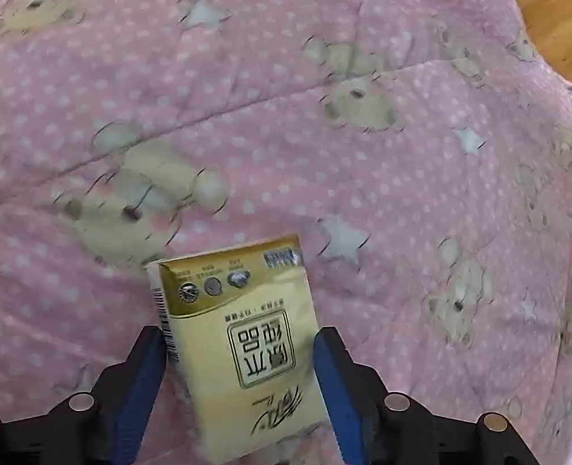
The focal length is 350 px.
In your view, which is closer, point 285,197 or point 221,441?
point 221,441

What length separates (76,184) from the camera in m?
0.119

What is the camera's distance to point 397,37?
0.191 meters

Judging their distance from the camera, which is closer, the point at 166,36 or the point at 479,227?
the point at 166,36

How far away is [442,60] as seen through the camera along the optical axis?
0.205 metres

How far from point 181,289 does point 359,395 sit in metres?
0.060

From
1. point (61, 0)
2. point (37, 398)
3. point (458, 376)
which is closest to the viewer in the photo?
point (37, 398)

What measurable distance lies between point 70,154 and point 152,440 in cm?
12.3

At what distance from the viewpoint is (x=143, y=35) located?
136mm

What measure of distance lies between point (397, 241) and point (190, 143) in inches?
4.31

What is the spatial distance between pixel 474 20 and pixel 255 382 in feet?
1.008

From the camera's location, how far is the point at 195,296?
0.337 ft

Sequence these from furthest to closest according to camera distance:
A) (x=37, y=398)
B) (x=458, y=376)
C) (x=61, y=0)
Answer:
(x=458, y=376), (x=61, y=0), (x=37, y=398)

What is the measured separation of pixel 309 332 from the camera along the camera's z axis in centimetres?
12.1

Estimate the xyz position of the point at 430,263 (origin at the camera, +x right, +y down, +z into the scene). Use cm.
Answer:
(7.9, 1.6, 17.8)

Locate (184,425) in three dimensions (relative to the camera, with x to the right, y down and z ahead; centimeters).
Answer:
(-3.9, 7.9, 12.2)

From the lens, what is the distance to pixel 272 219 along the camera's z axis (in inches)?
5.76

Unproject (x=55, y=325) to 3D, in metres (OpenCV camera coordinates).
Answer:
(-0.087, 0.035, 0.109)

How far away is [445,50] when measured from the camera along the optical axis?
20.8cm

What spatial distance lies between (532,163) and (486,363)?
169 mm

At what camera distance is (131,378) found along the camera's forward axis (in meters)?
0.079
